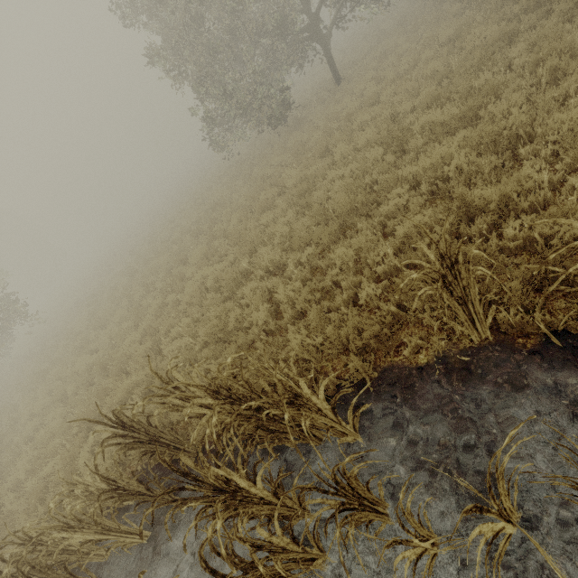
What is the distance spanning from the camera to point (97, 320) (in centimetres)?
1405

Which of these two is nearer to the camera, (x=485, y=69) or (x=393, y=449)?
(x=393, y=449)

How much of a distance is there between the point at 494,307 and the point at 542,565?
2056mm

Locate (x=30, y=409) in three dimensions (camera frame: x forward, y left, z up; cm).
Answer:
(1104, 988, -461)

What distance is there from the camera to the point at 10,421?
38.7ft

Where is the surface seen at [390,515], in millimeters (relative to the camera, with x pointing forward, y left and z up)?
(3000, -1055, -2348)

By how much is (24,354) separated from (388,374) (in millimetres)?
29180

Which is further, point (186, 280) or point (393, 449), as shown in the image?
point (186, 280)

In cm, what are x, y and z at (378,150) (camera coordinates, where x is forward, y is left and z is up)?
(738, -230, 354)

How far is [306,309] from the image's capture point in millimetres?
5293

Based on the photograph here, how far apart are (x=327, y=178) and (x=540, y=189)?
5470mm

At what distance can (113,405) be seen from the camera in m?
7.29

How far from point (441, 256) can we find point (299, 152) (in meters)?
11.1

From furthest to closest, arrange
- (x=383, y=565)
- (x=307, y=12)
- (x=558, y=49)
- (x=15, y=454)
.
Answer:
1. (x=307, y=12)
2. (x=15, y=454)
3. (x=558, y=49)
4. (x=383, y=565)

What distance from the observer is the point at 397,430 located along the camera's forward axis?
3.43m

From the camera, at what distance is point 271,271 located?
24.9ft

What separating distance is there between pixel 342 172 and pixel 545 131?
4.27m

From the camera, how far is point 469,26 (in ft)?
32.0

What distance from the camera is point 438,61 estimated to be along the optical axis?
9.27 metres

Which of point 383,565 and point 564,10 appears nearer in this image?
point 383,565

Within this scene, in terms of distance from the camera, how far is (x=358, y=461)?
348cm

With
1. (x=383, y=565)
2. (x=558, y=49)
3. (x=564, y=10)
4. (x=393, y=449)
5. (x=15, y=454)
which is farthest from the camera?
(x=15, y=454)
